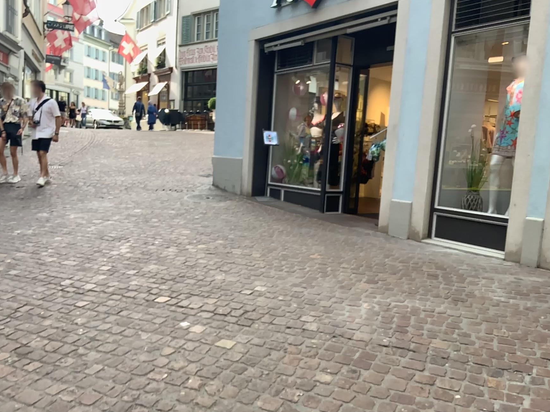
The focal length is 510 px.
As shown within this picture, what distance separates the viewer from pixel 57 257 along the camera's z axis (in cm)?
459

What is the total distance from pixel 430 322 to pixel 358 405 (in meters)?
1.05

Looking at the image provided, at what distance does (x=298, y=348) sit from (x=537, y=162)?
2.89 metres

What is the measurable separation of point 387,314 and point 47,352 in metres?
2.06

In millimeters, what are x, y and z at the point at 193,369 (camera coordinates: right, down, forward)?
(-422, 850, 2625)

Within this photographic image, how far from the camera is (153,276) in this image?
160 inches

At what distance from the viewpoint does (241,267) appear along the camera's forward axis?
14.2 feet

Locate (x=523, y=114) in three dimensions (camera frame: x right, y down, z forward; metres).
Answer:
(2.17, -0.80, 4.56)

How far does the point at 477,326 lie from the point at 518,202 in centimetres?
192

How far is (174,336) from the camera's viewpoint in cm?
301

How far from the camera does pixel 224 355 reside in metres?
2.77

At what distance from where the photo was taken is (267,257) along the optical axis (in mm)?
4616

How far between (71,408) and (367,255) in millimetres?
3048

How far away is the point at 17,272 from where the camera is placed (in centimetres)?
422

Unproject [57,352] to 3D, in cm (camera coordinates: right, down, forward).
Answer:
(-123, 83, 284)

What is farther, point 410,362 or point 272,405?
point 410,362

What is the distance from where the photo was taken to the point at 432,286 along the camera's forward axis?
384 centimetres

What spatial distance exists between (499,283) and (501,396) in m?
1.68

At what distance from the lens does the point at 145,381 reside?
2522 mm
